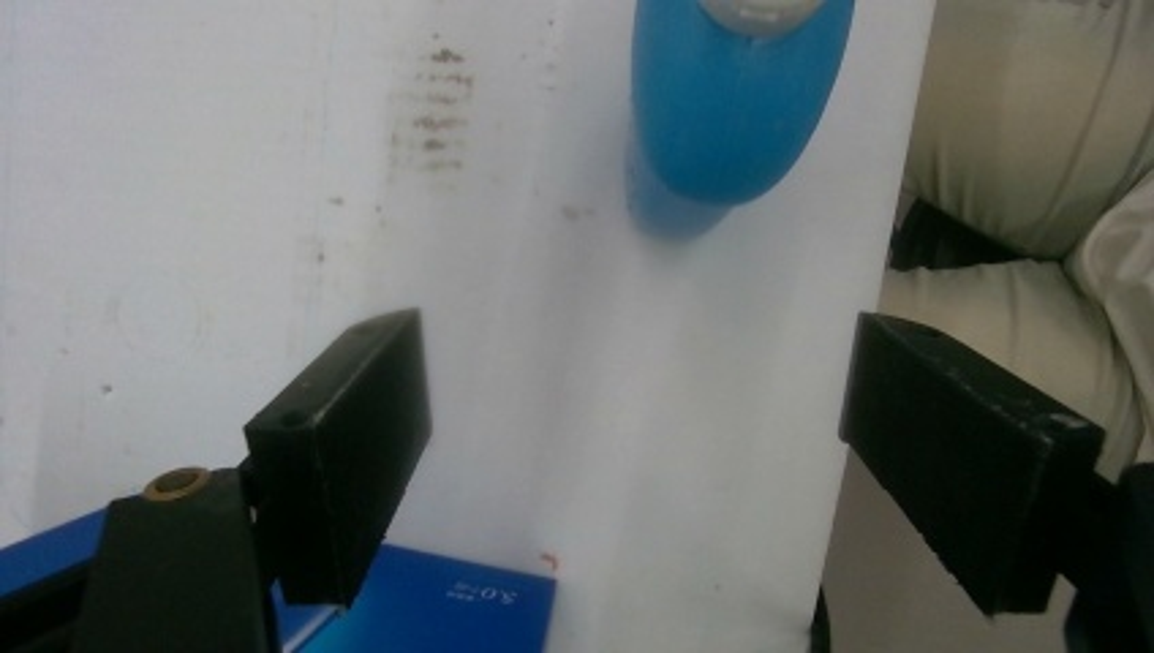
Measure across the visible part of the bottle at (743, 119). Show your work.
True size ~ 4.6 cm
Edges: (632, 119), (817, 119)
Size in the image = 817 - 632 = 185 px
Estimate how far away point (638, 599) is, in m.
0.321
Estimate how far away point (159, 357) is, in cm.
32.8
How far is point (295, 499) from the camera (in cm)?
7.2
